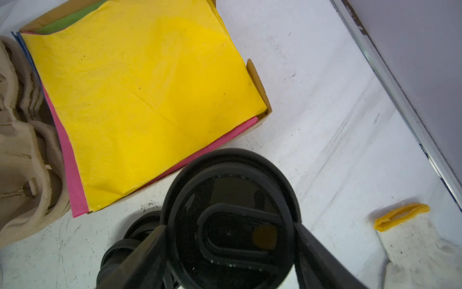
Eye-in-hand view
The camera is separated from the black lid seen at <230, 224> by 9.1 cm.
The lateral and vertical move bringing the gripper in line with the black lid seen at <230, 224> is 0.1 cm to the right and 0.8 cm up.
